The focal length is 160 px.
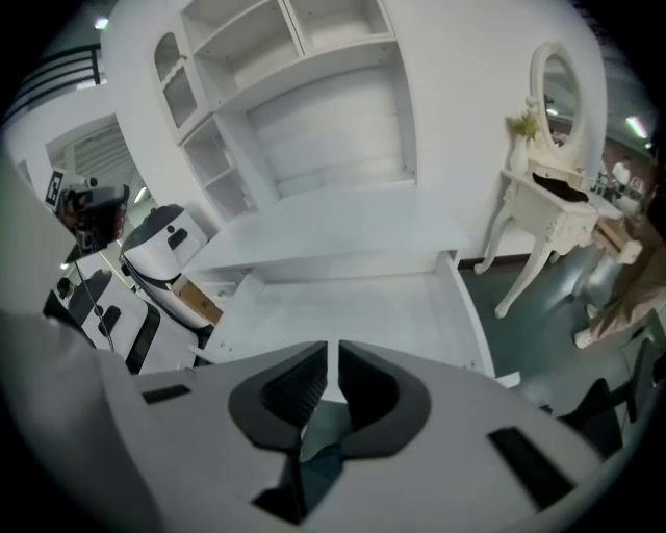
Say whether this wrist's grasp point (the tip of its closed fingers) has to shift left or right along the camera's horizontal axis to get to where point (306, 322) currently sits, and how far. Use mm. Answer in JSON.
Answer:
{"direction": "left", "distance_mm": 57}

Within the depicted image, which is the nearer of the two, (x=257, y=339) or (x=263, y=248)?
(x=257, y=339)

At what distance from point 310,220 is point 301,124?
0.529m

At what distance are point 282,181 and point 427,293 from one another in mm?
869

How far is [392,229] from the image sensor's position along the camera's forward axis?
13.61 inches

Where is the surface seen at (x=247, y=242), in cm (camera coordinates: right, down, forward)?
(-30.5, -8.3, 52.1)

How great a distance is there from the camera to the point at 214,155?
64.9 centimetres

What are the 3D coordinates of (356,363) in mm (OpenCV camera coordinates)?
(15, 60, 85)

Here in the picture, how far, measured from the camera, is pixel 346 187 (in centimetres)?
62.2

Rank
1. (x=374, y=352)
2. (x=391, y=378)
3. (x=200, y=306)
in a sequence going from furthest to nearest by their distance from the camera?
1. (x=200, y=306)
2. (x=374, y=352)
3. (x=391, y=378)

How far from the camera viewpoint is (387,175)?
0.617m

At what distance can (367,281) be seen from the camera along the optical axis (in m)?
0.420

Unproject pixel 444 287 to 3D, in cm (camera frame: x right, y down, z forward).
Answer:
(25.8, 5.2, 31.2)

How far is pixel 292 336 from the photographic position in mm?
353

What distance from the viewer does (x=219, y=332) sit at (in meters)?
0.324

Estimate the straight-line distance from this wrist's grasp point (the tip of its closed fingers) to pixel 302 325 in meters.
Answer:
0.291

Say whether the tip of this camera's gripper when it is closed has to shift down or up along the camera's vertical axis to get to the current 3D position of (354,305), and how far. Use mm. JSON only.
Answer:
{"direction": "down", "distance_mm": 47}

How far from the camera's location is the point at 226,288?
546mm

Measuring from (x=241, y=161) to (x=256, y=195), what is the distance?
16.5 cm

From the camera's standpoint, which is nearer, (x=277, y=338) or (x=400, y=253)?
(x=400, y=253)

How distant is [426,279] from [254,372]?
0.419 meters

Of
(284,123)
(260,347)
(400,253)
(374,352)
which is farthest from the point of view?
(284,123)

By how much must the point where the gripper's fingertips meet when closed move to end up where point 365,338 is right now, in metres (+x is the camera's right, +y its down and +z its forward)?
(0.078, 0.102, 0.201)

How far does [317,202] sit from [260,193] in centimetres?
31.7

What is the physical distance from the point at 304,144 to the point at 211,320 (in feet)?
3.631

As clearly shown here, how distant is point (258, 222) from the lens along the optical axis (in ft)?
2.099

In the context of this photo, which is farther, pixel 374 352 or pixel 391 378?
pixel 374 352
